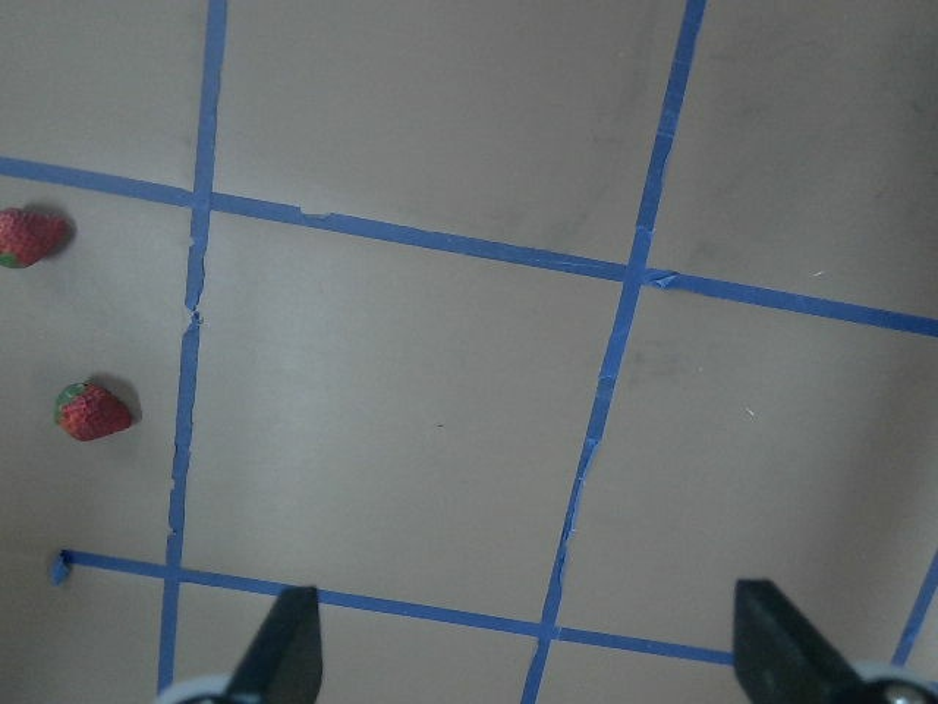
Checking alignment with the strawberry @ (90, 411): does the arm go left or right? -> I'm going with left.
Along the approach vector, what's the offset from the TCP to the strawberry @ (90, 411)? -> Approx. 216 mm.
